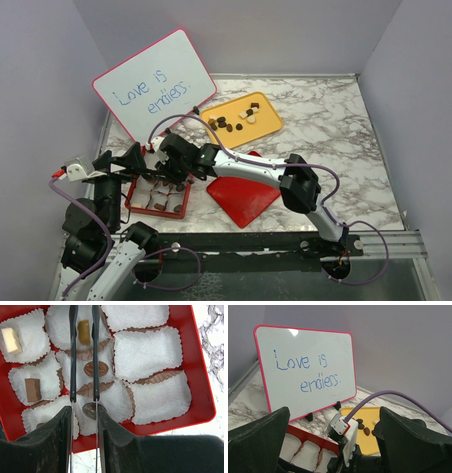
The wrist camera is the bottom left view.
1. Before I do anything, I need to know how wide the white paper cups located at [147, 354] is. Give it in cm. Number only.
6
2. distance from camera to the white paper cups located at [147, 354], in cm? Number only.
21
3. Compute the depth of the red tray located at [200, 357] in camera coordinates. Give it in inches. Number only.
7
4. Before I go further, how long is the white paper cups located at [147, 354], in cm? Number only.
9
